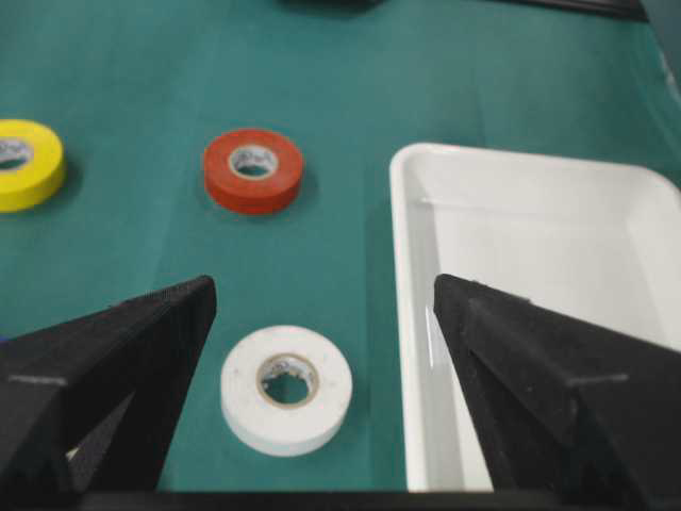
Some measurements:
Depth reading at pixel column 291, row 399? -> Roughly 41.2 centimeters.
Any idea how far pixel column 110, row 171 is from pixel column 49, row 208? -> Roughly 5.2 centimeters.
Do you think the white case located at column 511, row 266 or pixel column 631, row 89 is closer to the camera? -> The white case located at column 511, row 266.
